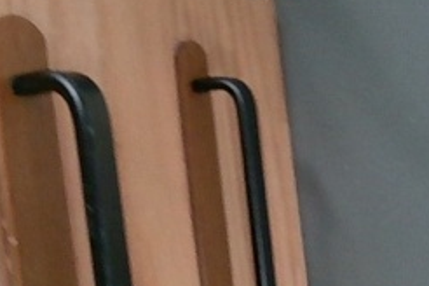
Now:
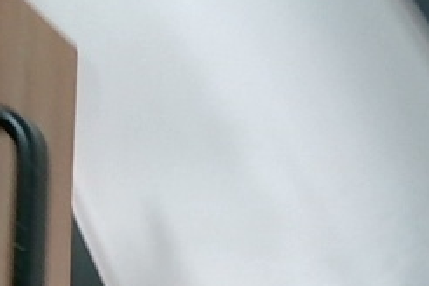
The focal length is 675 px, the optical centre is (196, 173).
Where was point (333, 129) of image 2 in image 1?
out of view
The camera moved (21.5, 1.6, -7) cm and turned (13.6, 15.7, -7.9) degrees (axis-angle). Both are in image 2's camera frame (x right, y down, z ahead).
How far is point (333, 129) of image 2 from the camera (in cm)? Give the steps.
Same point in image 1: out of view, so can't triangulate
Depth by eye ≈ 46.0 cm
